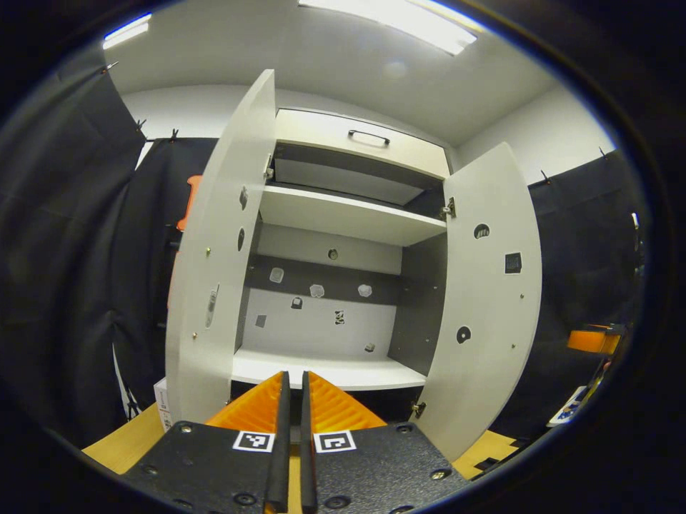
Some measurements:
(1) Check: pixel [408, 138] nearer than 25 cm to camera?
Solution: no
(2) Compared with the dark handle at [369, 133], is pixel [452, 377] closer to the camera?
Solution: yes
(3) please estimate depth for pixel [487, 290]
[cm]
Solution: approx. 38.2 cm
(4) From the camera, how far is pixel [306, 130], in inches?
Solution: approx. 18.2 in
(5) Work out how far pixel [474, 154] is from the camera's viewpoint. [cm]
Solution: approx. 161.7 cm
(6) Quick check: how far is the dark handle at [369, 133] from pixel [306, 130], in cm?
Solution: approx. 15.7 cm
